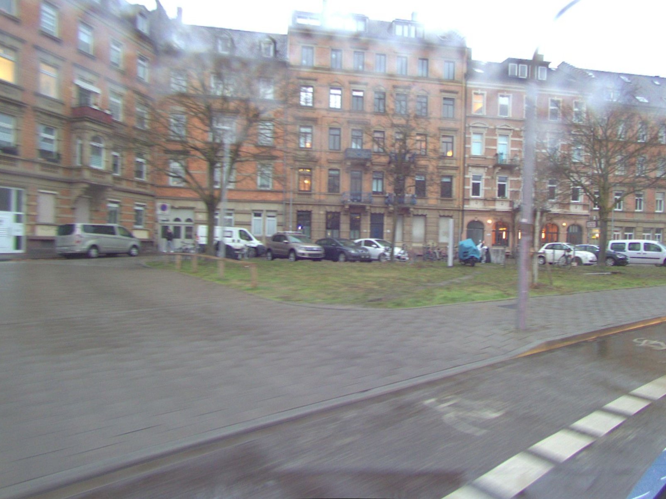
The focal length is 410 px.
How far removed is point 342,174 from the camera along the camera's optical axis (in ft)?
117

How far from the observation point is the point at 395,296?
1038cm

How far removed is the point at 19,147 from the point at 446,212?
102 feet

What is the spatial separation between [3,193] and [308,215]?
22.6 m

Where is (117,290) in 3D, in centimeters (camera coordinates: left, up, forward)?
(525, -95, 1031)

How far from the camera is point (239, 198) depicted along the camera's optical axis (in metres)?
34.6

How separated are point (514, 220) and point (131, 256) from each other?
3164 cm

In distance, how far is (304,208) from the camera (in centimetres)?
3530

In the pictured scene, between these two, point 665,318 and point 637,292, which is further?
point 637,292

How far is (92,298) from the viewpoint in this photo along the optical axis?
8.93 meters

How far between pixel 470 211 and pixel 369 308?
103 ft

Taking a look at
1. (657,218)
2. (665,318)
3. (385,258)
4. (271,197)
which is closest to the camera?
(665,318)

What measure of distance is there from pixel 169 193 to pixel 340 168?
559 inches

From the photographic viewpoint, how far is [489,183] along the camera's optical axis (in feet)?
123

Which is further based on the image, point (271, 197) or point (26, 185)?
point (271, 197)

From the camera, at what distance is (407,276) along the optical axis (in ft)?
51.5

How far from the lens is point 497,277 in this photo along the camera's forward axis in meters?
16.3

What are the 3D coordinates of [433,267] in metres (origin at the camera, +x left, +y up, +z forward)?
(-4.92, -0.83, 19.90)

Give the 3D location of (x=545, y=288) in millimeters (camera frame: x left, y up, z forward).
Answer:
(-6776, -1195, 12980)

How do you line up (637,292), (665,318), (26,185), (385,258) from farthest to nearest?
(26,185)
(385,258)
(637,292)
(665,318)

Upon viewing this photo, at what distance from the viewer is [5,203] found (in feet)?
77.7

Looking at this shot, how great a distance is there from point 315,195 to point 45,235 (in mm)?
18956

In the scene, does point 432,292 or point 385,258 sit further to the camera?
point 385,258
